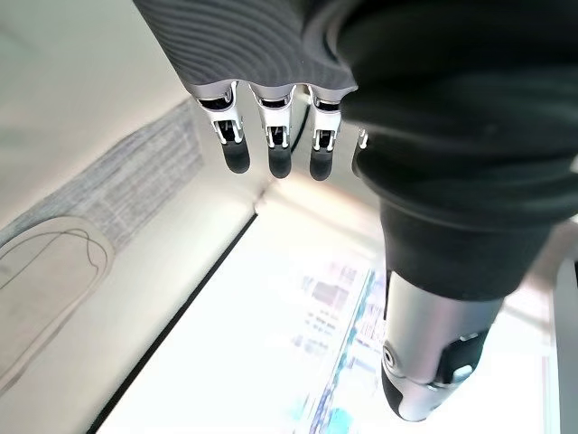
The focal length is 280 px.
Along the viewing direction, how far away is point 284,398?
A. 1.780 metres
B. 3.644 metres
A. 1.780 metres
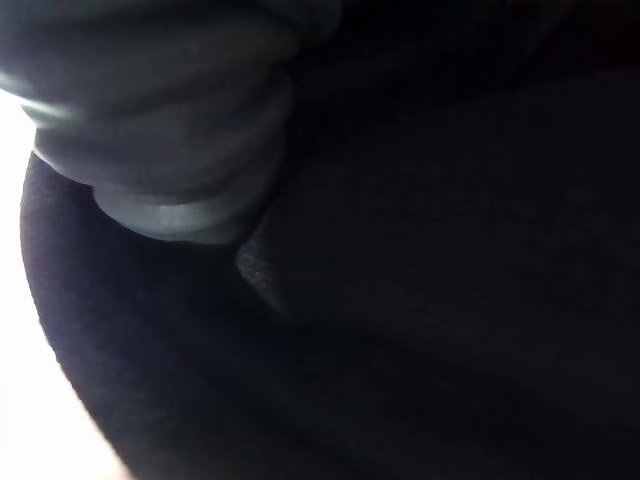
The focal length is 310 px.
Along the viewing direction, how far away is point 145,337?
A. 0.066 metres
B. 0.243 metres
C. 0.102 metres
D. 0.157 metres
A. 0.066 metres
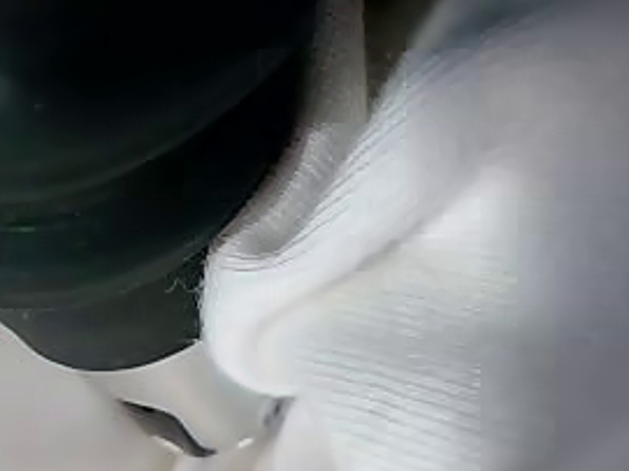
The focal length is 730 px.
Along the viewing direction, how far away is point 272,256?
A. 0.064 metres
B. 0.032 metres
A. 0.064 metres
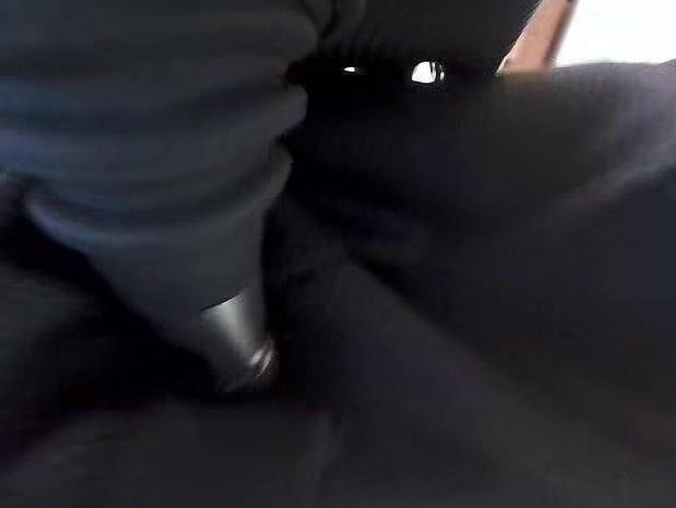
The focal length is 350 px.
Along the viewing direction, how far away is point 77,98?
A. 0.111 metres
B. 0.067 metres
B. 0.067 metres
